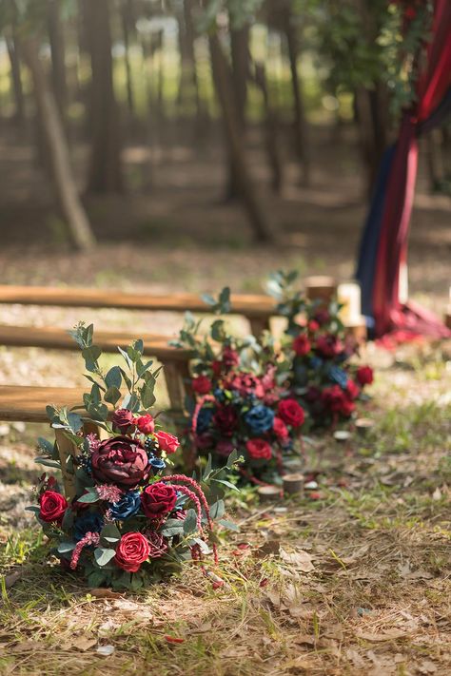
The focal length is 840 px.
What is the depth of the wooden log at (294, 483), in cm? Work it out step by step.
Edges: (282, 483), (304, 483)
True size ≈ 9.9 cm
Apparent size = 304 - 282 = 22 px
Depth = focal length * true size / apparent size = 840 * 9.9 / 22 = 378.0 cm
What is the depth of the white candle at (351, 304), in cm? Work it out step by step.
Edges: (347, 282), (352, 327)
True size ≈ 30.9 cm
Apparent size = sqrt((352 - 347)^2 + (327 - 282)^2) = 45 px
Depth = focal length * true size / apparent size = 840 * 30.9 / 45 = 576.8 cm
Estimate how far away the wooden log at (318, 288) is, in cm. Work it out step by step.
Edges: (304, 286), (337, 286)
True size ≈ 21.0 cm
Apparent size = 337 - 304 = 33 px
Depth = focal length * true size / apparent size = 840 * 21.0 / 33 = 534.5 cm
